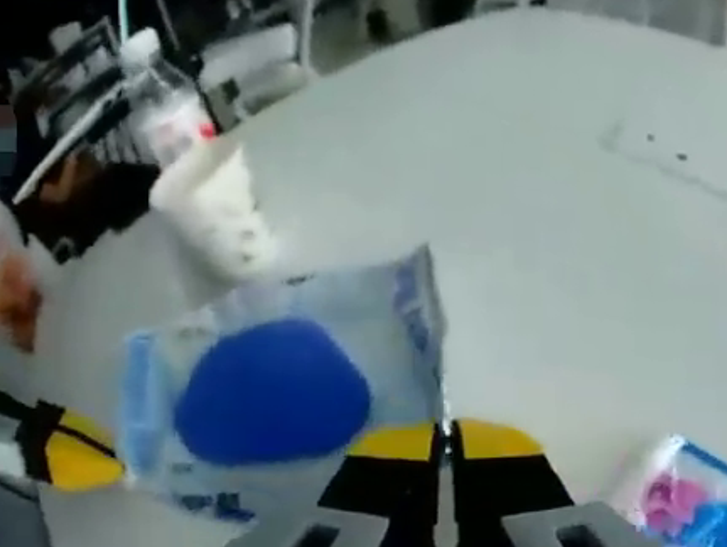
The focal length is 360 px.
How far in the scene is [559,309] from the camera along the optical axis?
152mm

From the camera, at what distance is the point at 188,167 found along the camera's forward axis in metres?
0.217

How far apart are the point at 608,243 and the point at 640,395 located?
9.1 centimetres

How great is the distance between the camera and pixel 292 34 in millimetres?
1514

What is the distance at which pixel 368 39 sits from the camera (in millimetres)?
3175

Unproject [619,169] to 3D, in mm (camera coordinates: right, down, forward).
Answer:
(177, -74, 197)

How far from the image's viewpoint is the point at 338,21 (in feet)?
10.658

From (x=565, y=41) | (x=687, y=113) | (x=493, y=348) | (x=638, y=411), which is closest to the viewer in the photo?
(x=638, y=411)

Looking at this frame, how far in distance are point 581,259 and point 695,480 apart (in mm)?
129

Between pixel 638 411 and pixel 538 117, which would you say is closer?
pixel 638 411

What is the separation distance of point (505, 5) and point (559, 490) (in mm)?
2907

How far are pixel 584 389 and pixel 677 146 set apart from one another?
9.12 inches

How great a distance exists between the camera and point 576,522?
0.046 m

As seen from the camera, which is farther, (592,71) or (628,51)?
(628,51)

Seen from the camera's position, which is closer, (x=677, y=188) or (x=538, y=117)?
(x=677, y=188)

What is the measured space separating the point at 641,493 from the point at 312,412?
0.140m

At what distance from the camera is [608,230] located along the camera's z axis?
0.169m

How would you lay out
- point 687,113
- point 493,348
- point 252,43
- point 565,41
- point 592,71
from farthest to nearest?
point 252,43
point 565,41
point 592,71
point 687,113
point 493,348

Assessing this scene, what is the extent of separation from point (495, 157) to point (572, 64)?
0.253 metres

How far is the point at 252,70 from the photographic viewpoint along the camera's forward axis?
1592mm

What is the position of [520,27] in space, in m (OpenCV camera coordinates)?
(0.269, -0.461, 0.504)

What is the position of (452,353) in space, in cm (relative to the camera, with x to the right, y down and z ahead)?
(4.0, 3.7, 15.7)

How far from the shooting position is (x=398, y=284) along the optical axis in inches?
6.99
